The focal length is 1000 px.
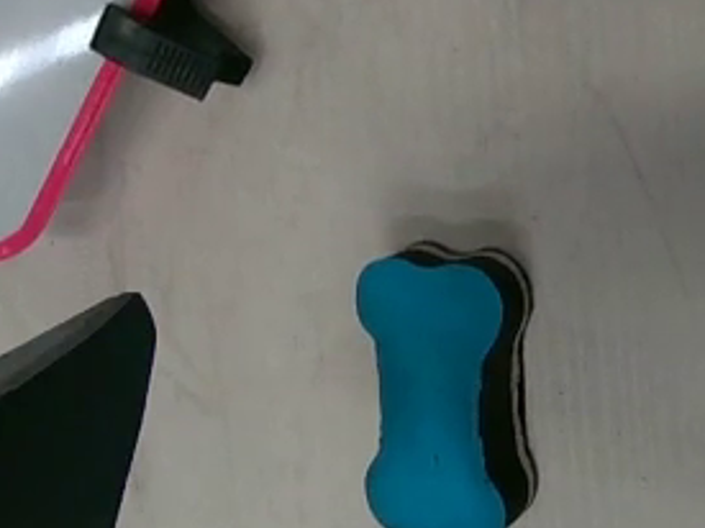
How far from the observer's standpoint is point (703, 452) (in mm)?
230

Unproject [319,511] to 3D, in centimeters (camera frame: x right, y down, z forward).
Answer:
(-0.9, 7.1, 29.5)

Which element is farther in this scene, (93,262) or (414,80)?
(93,262)

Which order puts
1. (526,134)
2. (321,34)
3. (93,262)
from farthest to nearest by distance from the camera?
1. (93,262)
2. (321,34)
3. (526,134)

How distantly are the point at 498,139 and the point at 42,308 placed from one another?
0.177 meters

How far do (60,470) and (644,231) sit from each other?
0.149 metres

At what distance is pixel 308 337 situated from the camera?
0.931ft

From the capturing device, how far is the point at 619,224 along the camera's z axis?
0.228 m

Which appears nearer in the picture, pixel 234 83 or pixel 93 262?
pixel 234 83

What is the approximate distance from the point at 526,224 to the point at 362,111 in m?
0.053

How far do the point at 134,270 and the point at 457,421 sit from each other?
0.125m

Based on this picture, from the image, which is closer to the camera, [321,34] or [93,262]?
[321,34]

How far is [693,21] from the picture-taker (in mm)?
210

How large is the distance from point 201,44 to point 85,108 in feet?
0.131

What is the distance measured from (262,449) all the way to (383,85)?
116 millimetres

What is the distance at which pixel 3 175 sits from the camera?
0.284 metres

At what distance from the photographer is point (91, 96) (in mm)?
269

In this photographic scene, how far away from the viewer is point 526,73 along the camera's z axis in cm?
23.2

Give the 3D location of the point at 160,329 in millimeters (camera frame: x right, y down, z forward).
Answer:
(-58, 19, 314)

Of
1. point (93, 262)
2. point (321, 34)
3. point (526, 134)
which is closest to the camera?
point (526, 134)

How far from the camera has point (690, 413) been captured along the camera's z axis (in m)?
0.229

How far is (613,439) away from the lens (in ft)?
0.790

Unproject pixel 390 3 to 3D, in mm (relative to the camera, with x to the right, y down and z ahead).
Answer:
(10, -65, 247)
